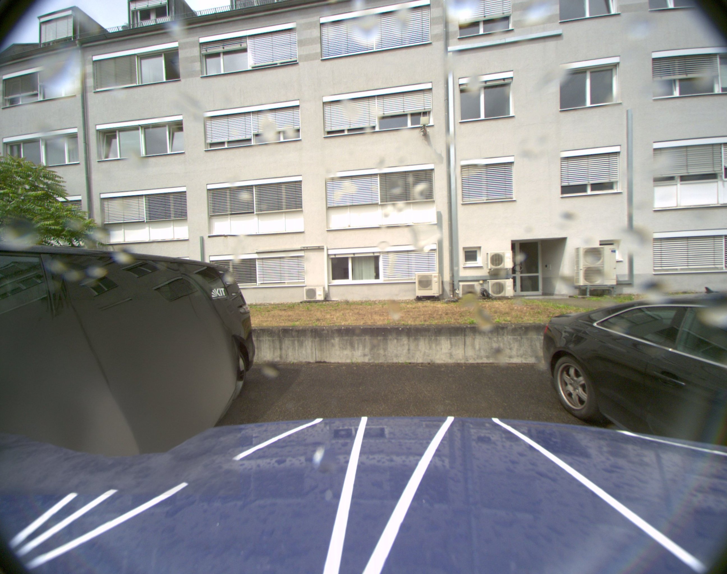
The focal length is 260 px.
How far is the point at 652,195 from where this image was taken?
8.71m

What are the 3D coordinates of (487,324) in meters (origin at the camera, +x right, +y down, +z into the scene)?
(2.56, 0.71, 5.33)

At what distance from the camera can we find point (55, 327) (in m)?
2.70

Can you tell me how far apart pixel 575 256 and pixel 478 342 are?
7.52m

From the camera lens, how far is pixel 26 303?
1.63 meters

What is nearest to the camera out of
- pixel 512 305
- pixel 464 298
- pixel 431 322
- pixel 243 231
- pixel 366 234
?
pixel 431 322

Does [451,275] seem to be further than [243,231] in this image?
No

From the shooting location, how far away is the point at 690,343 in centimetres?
182

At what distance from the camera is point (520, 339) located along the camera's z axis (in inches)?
167

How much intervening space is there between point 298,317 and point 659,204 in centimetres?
1278

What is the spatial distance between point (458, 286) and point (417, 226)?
2.74 meters

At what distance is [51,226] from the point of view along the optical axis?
8218 mm

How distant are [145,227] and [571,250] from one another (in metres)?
17.4

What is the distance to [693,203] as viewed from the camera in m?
8.72

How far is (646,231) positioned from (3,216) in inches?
810

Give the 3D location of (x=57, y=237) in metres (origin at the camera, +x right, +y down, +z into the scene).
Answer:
(-10.44, -1.77, 8.65)

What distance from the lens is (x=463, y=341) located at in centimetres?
440

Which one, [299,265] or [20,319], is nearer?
[20,319]

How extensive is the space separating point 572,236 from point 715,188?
475 cm

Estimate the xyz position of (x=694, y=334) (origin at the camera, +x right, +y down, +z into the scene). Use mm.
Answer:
(2298, 308, 1781)

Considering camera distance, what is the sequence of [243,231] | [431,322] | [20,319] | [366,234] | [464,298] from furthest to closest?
1. [243,231]
2. [366,234]
3. [464,298]
4. [431,322]
5. [20,319]

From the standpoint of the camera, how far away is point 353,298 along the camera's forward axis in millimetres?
10158

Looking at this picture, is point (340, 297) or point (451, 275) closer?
point (451, 275)
